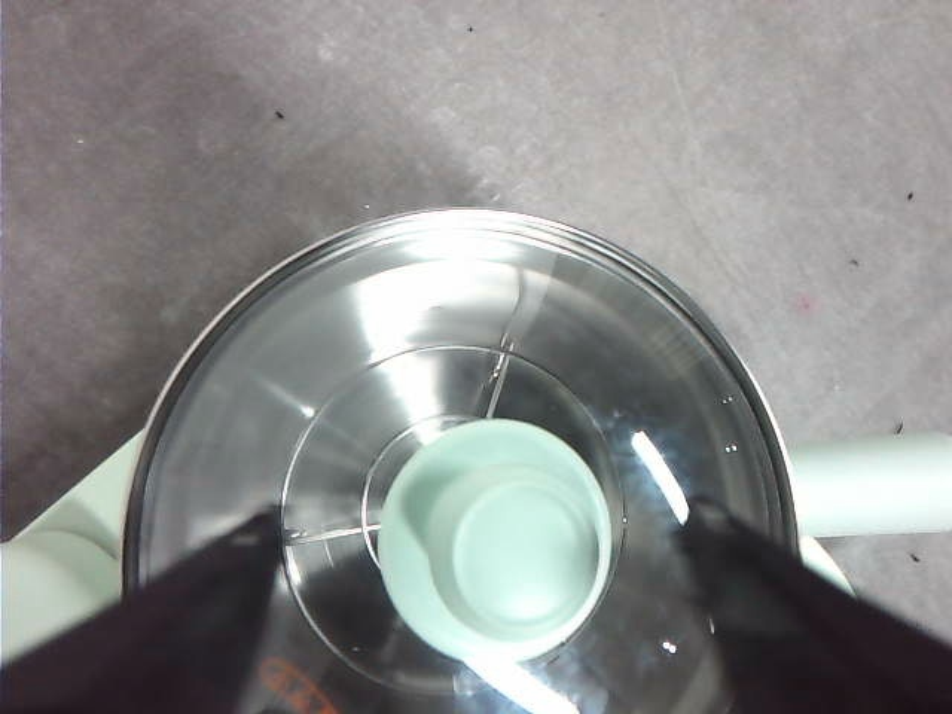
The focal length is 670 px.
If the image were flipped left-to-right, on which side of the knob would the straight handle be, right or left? left
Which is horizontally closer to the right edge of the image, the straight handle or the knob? the straight handle
